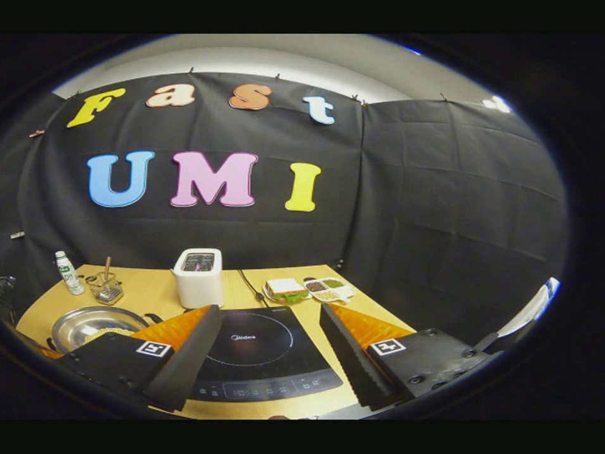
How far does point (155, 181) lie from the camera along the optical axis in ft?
2.013

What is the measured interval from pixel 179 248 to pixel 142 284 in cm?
27.2

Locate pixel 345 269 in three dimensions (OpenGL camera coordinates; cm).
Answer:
(28.3, -30.4, -119.0)

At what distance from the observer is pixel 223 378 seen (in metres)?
0.193

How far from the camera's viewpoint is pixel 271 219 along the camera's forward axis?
0.912 m

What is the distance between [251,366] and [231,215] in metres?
0.711

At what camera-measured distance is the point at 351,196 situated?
1119 millimetres

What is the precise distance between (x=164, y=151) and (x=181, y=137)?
0.340 feet

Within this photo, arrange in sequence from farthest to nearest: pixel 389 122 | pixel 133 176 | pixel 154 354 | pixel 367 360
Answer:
1. pixel 389 122
2. pixel 133 176
3. pixel 367 360
4. pixel 154 354

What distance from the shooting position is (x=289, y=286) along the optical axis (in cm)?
57.2

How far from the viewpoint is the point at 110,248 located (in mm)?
535

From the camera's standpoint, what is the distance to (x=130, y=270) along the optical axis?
0.583 meters

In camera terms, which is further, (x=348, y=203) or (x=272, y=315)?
(x=348, y=203)

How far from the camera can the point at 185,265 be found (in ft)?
1.455

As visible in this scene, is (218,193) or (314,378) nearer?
(314,378)

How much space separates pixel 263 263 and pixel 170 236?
486mm

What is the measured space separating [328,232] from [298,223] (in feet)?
0.677

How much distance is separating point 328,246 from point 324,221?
0.589 ft

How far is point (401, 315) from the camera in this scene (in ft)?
2.732

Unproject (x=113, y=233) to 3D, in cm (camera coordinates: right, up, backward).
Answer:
(-86.5, -0.7, -53.6)

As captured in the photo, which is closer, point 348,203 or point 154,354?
point 154,354

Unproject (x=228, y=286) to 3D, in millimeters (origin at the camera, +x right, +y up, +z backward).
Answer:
(-252, -234, -597)

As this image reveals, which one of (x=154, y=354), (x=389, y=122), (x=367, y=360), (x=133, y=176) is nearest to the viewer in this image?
(x=154, y=354)
